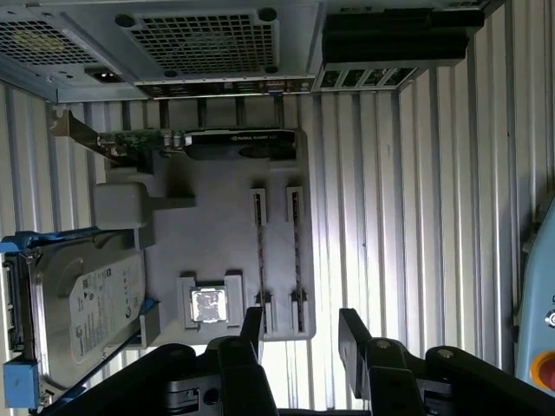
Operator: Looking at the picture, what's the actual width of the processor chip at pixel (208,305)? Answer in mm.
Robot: 36 millimetres.
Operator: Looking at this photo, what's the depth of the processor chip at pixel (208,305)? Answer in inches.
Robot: 13.4 inches.
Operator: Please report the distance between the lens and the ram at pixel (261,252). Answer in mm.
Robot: 346 millimetres.
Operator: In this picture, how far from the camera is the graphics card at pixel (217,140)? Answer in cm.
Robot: 27.1 centimetres.
